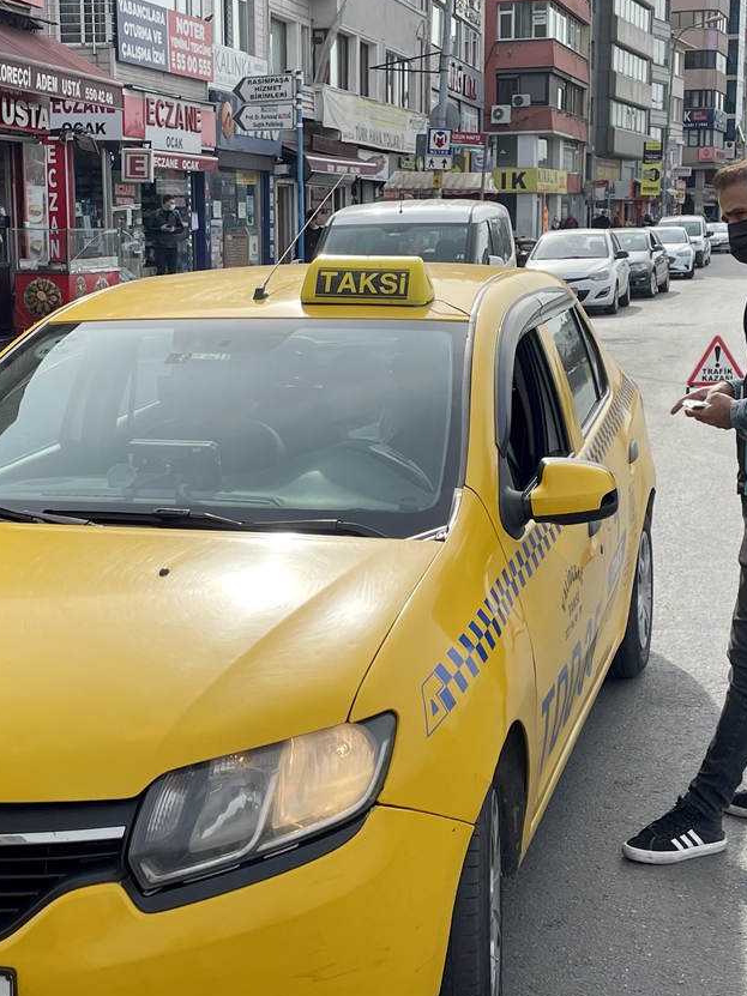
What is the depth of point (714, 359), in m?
7.125
